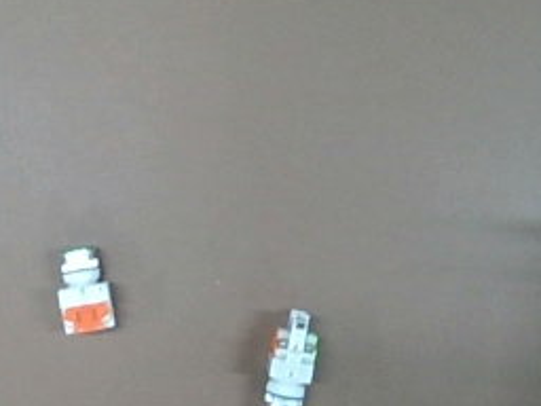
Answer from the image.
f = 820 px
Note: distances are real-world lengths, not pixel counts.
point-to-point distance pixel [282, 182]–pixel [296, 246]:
50 mm
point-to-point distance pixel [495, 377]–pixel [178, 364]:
242 mm
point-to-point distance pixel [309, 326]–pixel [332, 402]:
61 mm
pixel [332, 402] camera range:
637 mm
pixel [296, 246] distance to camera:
638 mm
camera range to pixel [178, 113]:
628 mm
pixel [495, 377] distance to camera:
655 mm
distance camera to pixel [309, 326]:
637 mm
